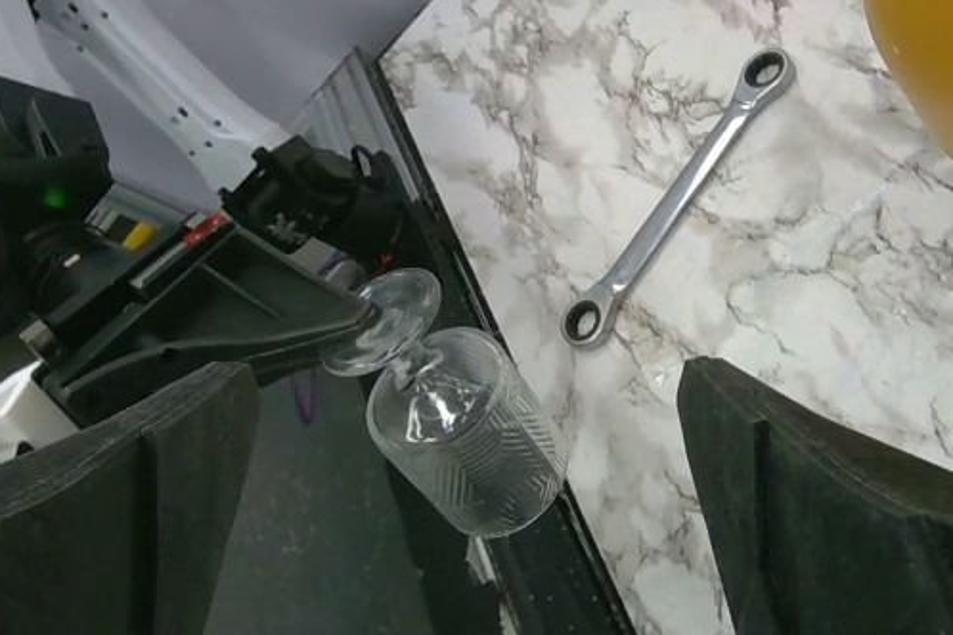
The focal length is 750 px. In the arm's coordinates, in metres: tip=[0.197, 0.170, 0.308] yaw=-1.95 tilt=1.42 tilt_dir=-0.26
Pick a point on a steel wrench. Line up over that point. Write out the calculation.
Steel wrench: pixel (768, 73)
Going straight down, the gripper lands at: (886, 548)
Error right in the image ≈ 0.001 m
Error up in the image ≈ 0.293 m
Image right, in the arm's axes = (cos(yaw), sin(yaw)) = (cos(-1.95), sin(-1.95)) = (-0.370, -0.929)
Image up, in the arm's axes = (-sin(yaw), cos(yaw)) = (0.929, -0.370)
Move = error right × image right + error up × image up = 0.001 × (-0.370, -0.929) + 0.293 × (0.929, -0.370) = (0.272, -0.109) m
New position = tip + move = (0.197, 0.170) + (0.272, -0.109) = (0.469, 0.061) m
Distance to move = √(0.272² + (-0.109)²) = 0.293 m
Lined up already (within 0.02 m)? 0.293 ≥ 0.02, so no
